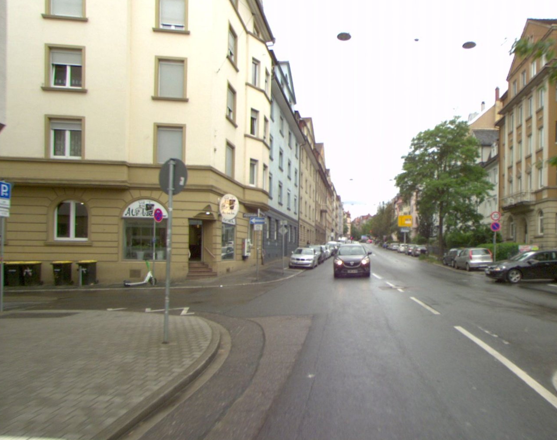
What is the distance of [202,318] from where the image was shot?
34.0ft

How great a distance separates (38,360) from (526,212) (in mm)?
34445

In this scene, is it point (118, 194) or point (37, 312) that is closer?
point (37, 312)

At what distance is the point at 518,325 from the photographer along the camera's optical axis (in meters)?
7.58

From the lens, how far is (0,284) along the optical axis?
19.1m

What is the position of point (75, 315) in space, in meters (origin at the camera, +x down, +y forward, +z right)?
(2.64, 11.64, -5.29)

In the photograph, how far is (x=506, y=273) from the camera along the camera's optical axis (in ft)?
50.3

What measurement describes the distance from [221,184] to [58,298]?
8622 mm

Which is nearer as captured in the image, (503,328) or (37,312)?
(503,328)

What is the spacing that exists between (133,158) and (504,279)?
686 inches

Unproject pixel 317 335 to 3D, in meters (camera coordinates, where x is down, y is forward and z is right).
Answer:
(2.24, 7.53, 0.80)

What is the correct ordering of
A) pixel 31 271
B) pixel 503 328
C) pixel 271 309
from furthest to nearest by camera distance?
pixel 31 271, pixel 271 309, pixel 503 328

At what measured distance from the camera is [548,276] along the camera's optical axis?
48.9ft

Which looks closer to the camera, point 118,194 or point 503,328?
point 503,328

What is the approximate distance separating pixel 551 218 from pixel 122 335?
97.4 feet

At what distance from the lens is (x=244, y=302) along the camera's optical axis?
12.6m

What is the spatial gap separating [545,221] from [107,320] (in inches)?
1164

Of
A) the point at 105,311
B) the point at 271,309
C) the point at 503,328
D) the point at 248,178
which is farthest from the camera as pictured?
the point at 248,178

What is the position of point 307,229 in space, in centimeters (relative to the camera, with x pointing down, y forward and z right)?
(137, 5312, 436)

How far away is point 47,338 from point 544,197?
31731 millimetres

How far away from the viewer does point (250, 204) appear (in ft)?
82.0

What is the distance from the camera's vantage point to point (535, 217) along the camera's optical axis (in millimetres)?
28882

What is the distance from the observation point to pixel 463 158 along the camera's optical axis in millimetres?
30214
